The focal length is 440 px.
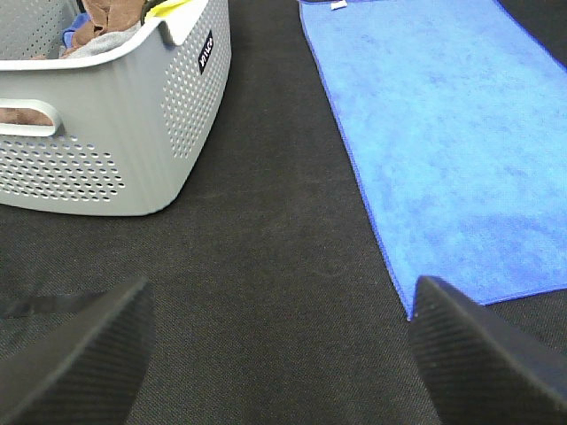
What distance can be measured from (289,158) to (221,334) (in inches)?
8.54

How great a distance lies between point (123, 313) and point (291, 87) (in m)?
0.525

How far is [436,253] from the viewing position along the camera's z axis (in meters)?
0.421

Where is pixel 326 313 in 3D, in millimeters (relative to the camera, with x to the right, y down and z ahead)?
(39, 105, 380)

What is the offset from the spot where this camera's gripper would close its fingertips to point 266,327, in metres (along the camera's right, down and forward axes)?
(-0.013, 0.082, 0.252)

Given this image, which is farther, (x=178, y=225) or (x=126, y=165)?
(x=178, y=225)

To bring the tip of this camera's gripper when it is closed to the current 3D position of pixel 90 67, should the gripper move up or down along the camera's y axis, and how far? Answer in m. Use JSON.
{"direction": "up", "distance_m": 0.120}

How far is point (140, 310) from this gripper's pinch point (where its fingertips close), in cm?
3.7

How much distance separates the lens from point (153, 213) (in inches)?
17.80

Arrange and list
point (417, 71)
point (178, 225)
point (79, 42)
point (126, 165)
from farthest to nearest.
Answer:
point (417, 71) > point (79, 42) > point (178, 225) > point (126, 165)

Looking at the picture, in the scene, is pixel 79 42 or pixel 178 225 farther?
pixel 79 42

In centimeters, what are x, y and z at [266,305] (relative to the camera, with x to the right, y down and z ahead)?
(-1.4, 9.9, 38.5)

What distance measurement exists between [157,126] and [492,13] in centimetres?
60.3

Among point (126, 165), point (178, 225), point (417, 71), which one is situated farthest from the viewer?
point (417, 71)

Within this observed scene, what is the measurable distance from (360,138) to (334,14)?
0.296 meters

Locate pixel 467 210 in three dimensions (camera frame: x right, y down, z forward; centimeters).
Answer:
(19.2, 1.8, 45.5)

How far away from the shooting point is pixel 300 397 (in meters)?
0.335

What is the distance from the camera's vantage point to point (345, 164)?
0.498 m

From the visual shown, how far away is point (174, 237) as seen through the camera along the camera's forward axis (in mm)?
433

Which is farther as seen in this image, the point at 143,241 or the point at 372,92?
the point at 372,92

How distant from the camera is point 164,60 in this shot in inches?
14.69

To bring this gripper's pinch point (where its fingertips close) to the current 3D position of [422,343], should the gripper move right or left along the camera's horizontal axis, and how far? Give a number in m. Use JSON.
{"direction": "right", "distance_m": 0.036}

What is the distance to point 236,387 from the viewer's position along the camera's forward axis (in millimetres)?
340

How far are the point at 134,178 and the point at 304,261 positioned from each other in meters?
0.175

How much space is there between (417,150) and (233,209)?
0.741 feet

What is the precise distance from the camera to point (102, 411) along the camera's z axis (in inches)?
3.54

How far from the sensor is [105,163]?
383 millimetres
